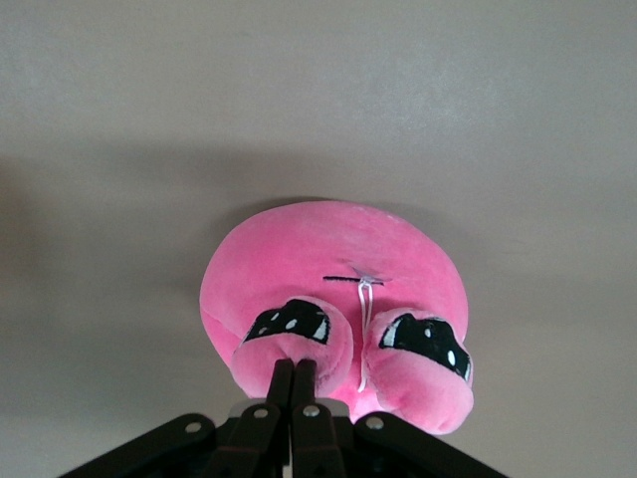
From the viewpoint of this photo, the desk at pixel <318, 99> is 30 centimetres away.
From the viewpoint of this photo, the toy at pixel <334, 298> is 21 centimetres away.
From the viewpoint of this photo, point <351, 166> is 31 centimetres away.
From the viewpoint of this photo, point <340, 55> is 29 centimetres away.
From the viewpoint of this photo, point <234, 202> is 32 centimetres away.
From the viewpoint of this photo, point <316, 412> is 12 centimetres away.
